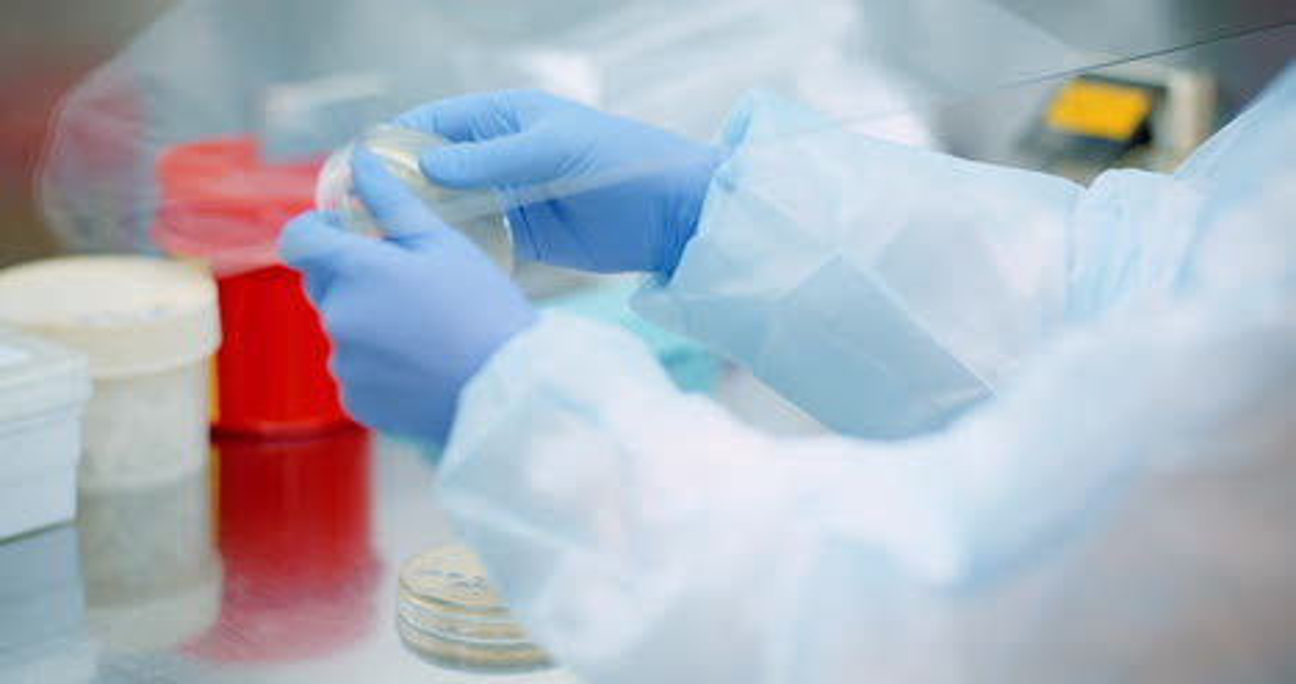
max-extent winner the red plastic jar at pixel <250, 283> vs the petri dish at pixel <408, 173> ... the red plastic jar
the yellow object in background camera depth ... 2.00 m
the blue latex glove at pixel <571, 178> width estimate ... 0.08 m
